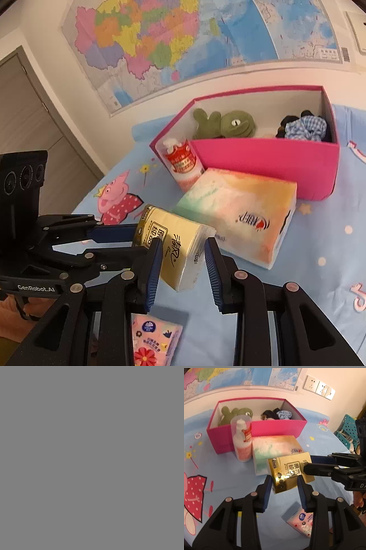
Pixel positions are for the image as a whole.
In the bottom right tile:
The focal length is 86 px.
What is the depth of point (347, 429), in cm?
65.6
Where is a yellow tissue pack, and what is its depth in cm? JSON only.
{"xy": [288, 474], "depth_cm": 12.1}
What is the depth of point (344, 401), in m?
0.476
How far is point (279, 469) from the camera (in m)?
0.119
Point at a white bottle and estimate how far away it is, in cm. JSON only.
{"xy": [242, 441], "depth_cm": 15.2}
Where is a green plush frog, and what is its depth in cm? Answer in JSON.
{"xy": [243, 412], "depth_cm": 24.1}
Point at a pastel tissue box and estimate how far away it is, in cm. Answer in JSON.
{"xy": [274, 446], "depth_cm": 19.3}
